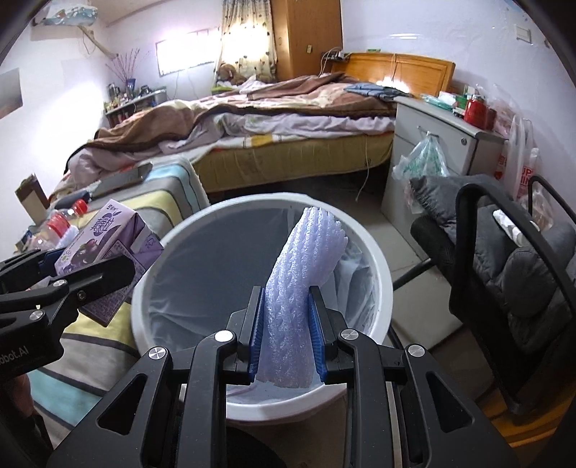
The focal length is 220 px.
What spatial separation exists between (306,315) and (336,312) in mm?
19

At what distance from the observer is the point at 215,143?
757 mm

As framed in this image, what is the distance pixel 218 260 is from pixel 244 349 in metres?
0.212

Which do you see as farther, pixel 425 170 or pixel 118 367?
pixel 425 170

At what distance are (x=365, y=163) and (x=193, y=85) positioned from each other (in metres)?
2.509

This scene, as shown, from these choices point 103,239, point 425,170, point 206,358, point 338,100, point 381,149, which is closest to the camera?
point 206,358

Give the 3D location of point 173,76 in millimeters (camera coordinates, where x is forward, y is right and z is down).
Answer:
(1967, -1353, -2020)

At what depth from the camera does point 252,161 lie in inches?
30.60

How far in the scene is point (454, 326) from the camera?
1.894 feet

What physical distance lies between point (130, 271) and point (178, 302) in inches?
5.47

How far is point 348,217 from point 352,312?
0.105 meters

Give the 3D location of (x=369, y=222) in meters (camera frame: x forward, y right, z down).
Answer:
(0.970, 0.402, -0.075)

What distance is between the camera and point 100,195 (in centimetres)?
34.7

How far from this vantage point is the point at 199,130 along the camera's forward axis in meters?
0.756

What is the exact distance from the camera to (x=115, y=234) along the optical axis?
99 millimetres

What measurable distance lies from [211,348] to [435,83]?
1.300m

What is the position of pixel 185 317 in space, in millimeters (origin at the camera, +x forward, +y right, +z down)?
(230, -112, 92)

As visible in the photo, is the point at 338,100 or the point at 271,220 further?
the point at 338,100

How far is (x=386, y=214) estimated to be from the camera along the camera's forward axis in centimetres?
98.0

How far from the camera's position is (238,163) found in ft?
2.536

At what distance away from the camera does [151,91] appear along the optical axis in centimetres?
185.4

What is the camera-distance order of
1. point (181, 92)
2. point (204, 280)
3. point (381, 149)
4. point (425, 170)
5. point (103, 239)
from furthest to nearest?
point (181, 92) → point (381, 149) → point (425, 170) → point (204, 280) → point (103, 239)

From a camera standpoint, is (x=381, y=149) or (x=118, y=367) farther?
(x=381, y=149)
